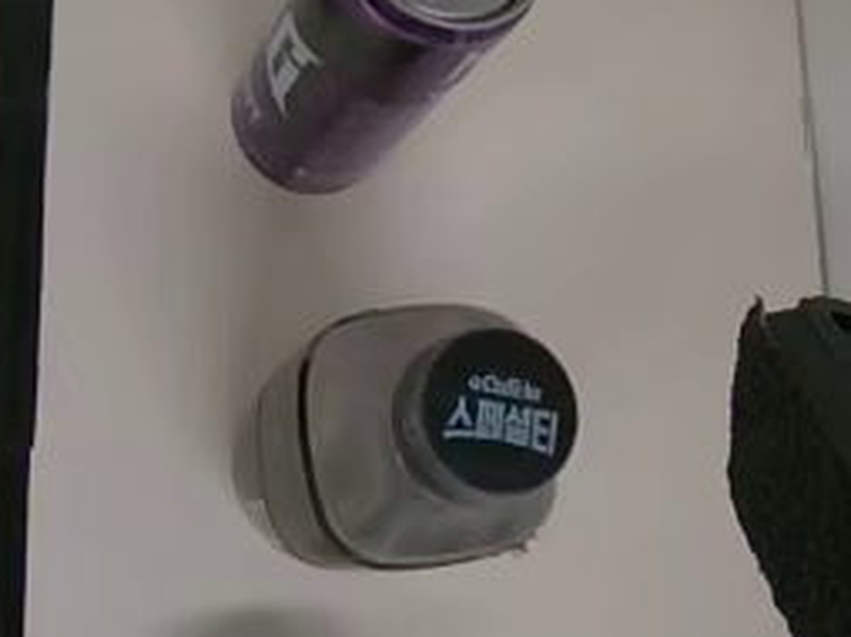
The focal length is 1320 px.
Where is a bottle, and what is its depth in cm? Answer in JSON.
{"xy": [403, 444], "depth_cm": 30.1}
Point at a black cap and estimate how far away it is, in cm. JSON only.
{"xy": [494, 407], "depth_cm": 29.6}
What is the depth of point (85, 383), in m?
0.432
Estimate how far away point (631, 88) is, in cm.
51.8
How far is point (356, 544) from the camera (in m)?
0.326
